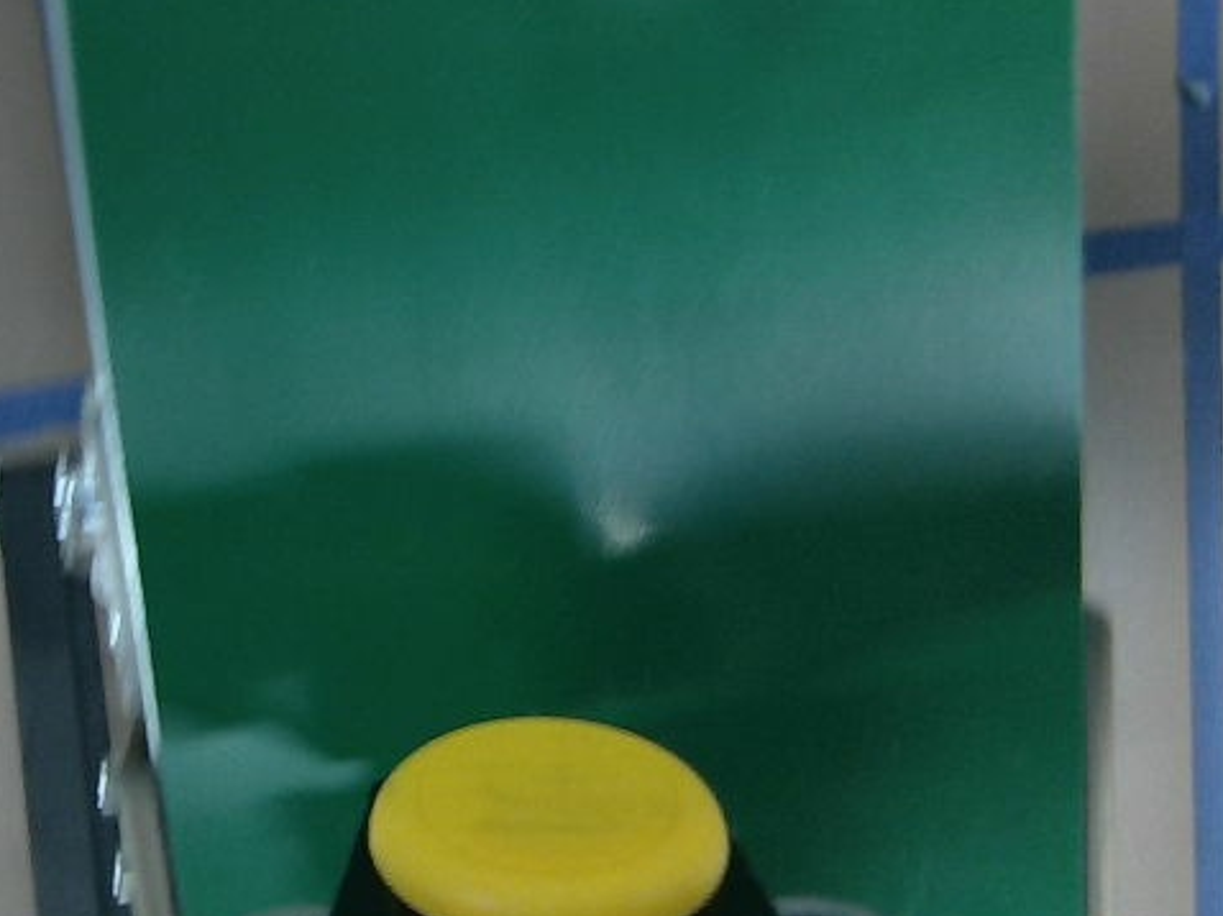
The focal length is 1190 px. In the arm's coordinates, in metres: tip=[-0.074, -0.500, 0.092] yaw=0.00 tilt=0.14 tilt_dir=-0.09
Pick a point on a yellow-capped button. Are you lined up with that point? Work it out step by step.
Yellow-capped button: pixel (548, 832)
Where the gripper would land: (531, 849)
Error right in the image ≈ -0.002 m
Error up in the image ≈ 0.012 m
Image right, in the arm's axes = (cos(yaw), sin(yaw)) = (cos(0.00), sin(0.00)) = (1.000, 0.000)
Image up, in the arm's axes = (-sin(yaw), cos(yaw)) = (0.000, 1.000)
Move = error right · image right + error up · image up = -0.002 · (1.000, 0.000) + 0.012 · (0.000, 1.000) = (-0.002, 0.012) m
Target = tip + move = (-0.074, -0.500) + (-0.002, 0.012) = (-0.076, -0.488) m
Length of the move = √((-0.002)² + 0.012²) = 0.012 m
Lined up (within 0.02 m)? 0.012 < 0.02, so yes
